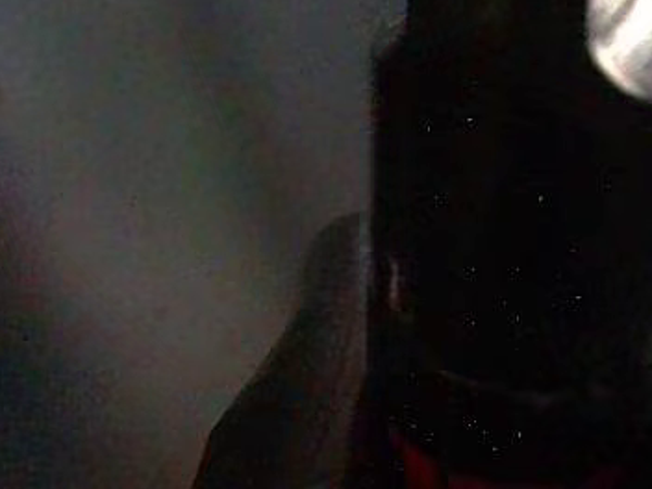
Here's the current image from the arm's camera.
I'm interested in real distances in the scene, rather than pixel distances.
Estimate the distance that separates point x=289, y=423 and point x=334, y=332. 11 mm.
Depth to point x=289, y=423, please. 62 mm.
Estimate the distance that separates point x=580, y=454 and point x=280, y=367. 27 mm.
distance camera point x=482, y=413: 58 mm.
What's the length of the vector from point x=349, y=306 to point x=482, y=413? 19 mm.
